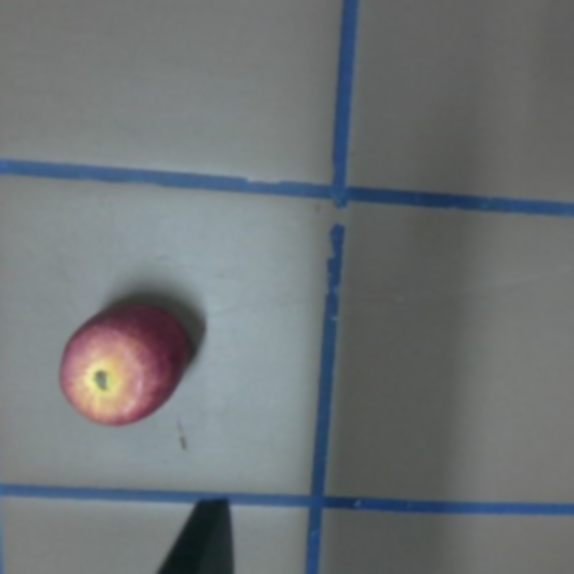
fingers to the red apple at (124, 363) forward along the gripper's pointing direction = 232 millimeters
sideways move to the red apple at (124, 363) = 167 millimeters left
